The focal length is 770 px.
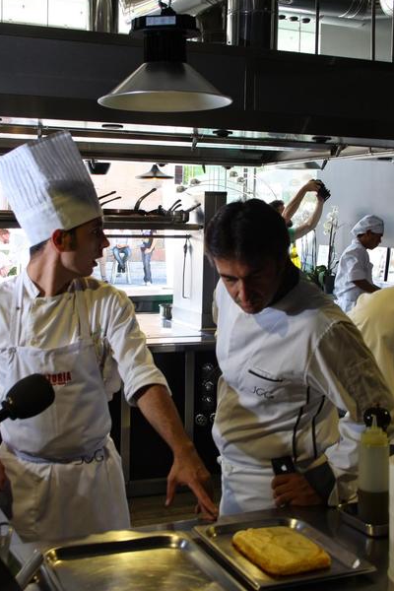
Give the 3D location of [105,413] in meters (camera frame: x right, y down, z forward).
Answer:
(-0.27, 0.35, 2.29)

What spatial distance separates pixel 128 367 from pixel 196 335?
258 centimetres

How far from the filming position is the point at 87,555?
5.11 ft

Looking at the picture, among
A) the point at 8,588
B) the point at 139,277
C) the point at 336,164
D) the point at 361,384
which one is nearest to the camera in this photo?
the point at 8,588

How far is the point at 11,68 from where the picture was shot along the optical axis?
220 centimetres

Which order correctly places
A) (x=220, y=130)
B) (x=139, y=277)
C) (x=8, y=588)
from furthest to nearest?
(x=139, y=277) → (x=220, y=130) → (x=8, y=588)

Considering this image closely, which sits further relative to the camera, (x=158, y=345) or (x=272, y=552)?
(x=158, y=345)

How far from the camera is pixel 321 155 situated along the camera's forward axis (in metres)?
4.26

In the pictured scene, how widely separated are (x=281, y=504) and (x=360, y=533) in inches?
8.7

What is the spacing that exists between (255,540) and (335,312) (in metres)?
0.65

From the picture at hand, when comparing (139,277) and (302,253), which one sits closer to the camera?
(139,277)

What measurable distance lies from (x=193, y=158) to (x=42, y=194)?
2.56 meters

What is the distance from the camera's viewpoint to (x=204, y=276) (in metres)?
4.91

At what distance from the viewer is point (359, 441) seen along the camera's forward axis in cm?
181

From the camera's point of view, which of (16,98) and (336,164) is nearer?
(16,98)

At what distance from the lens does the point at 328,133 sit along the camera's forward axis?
8.92 ft

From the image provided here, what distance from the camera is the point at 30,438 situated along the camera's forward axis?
2177mm

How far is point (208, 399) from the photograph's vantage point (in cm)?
471

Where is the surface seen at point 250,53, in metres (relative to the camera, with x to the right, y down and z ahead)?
(0.17, -0.78, 2.47)

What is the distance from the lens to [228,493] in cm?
217

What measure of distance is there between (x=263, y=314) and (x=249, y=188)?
27.4 feet

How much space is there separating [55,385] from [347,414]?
2.76 ft

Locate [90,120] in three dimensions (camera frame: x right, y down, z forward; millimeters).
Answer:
(-329, -539, 2354)
